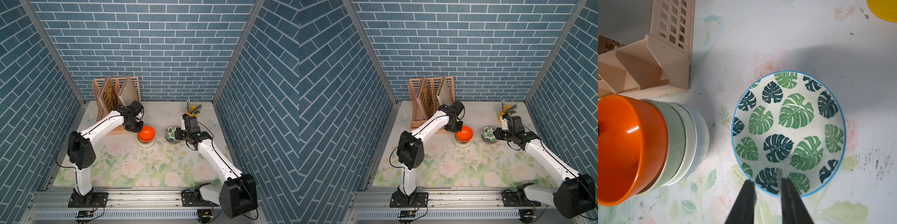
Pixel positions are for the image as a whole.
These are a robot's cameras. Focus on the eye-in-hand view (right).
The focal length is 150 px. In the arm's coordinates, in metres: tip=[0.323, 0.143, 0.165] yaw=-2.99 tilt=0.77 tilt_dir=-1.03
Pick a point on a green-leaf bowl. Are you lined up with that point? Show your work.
Green-leaf bowl: pixel (789, 126)
Going straight down, the gripper lands at: (794, 160)
Gap right in the picture: about -0.007 m
Gap up in the picture: about 0.041 m
Picture right, in the arm's axes = (cos(yaw), sin(yaw)) = (cos(-2.99), sin(-2.99)) = (-0.989, -0.151)
Picture up, in the arm's axes = (-sin(yaw), cos(yaw)) = (0.151, -0.989)
Move = gap right * picture right + gap up * picture up = -0.007 * (-0.989, -0.151) + 0.041 * (0.151, -0.989) = (0.013, -0.039) m
Goal = tip + move = (0.323, 0.143) + (0.013, -0.039) = (0.336, 0.104) m
Length of the move = sqrt(0.013^2 + (-0.039)^2) = 0.041 m
Lined up (within 0.02 m)? 0.041 >= 0.02, so no
